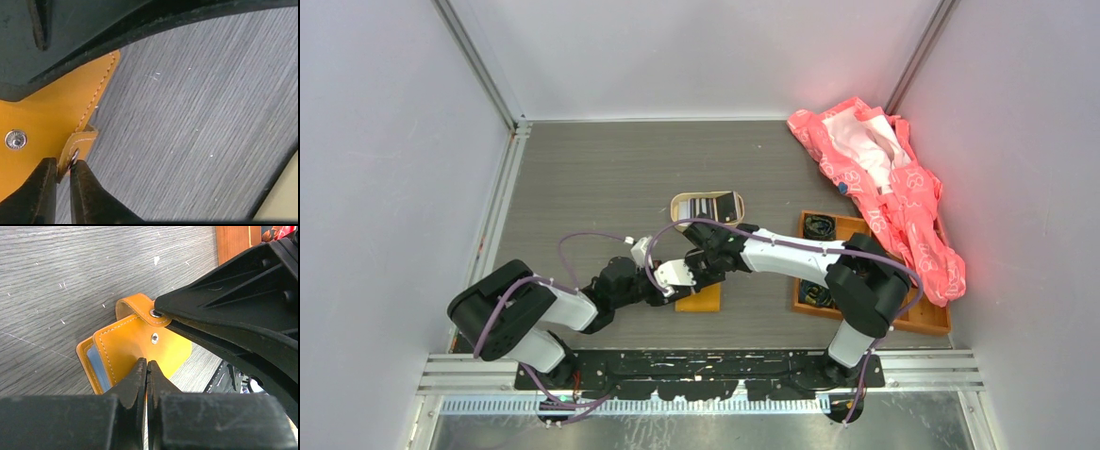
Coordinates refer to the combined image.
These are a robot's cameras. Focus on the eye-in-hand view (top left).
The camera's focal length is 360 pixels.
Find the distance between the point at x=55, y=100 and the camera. 5.4 inches.
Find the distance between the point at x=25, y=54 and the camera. 4.0 inches.
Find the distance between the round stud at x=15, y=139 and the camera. 5.4 inches.
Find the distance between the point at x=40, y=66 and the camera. 4.1 inches.
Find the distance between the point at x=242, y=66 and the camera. 7.9 inches.
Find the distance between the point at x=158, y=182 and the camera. 8.1 inches.
